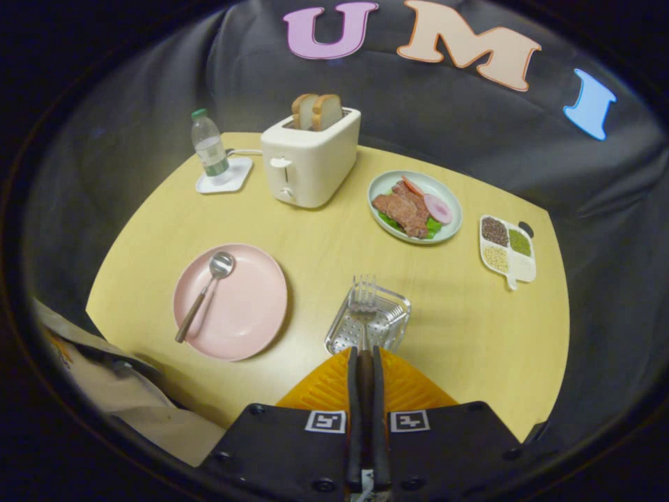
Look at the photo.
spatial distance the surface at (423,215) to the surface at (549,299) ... 37.7 centimetres.
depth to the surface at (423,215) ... 41.1 centimetres.
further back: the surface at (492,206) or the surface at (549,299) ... The surface at (492,206).
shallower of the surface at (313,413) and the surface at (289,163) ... The surface at (313,413).
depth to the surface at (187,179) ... 55.6 centimetres.
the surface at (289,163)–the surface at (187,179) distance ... 44.0 centimetres.
